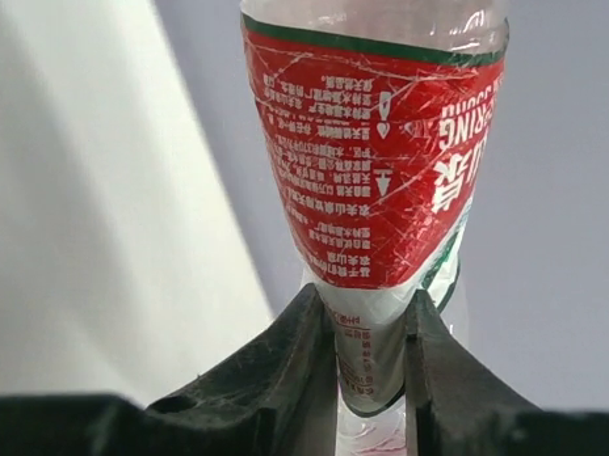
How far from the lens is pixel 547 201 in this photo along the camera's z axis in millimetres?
320

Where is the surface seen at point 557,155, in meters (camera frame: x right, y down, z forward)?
(0.139, -0.040, 0.297)

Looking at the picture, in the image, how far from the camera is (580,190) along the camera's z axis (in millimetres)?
311

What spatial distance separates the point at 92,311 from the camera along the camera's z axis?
0.214 m

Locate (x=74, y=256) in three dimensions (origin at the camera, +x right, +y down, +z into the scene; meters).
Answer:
(-0.077, 0.010, 0.206)

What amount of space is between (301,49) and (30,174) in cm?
12.7

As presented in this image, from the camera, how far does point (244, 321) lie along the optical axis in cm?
36.2

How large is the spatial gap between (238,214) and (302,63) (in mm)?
269

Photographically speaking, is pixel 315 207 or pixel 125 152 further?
pixel 125 152

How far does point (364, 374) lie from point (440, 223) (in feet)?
0.130

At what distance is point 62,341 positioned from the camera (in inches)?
7.76

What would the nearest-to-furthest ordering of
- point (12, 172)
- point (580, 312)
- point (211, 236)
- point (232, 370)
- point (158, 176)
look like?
point (232, 370)
point (12, 172)
point (158, 176)
point (211, 236)
point (580, 312)

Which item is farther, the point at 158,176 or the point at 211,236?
the point at 211,236

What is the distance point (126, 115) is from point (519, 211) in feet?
0.723

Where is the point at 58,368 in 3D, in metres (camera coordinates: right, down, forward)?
(-0.078, 0.045, 0.194)

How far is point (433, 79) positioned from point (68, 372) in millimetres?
163

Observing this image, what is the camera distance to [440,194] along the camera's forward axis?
10.6cm

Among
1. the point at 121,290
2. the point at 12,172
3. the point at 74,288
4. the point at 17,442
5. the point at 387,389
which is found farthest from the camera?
the point at 121,290

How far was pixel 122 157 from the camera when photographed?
0.787ft

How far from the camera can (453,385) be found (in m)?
0.079

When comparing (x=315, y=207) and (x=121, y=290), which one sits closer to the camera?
(x=315, y=207)

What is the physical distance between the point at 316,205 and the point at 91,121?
0.467 feet

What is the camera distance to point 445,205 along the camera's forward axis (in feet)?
0.356
